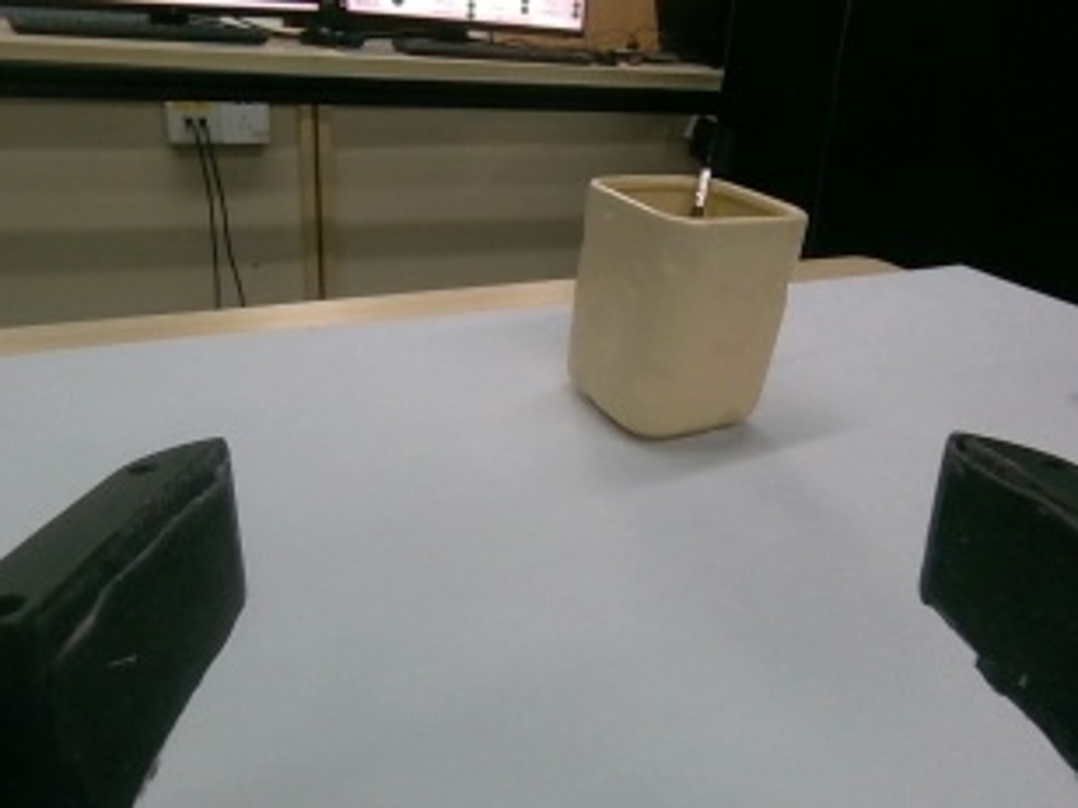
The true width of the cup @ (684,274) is 3.8 inches.
